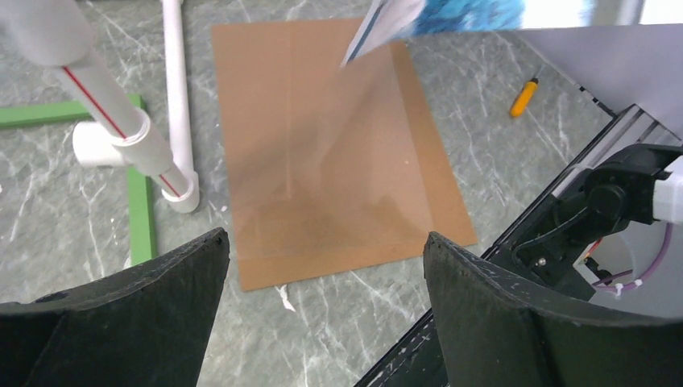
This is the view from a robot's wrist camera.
quick check: the screwdriver or the brown backing board closer to cam?
The brown backing board
Please check if the brown backing board's width goes beyond 10cm. Yes or no?
Yes
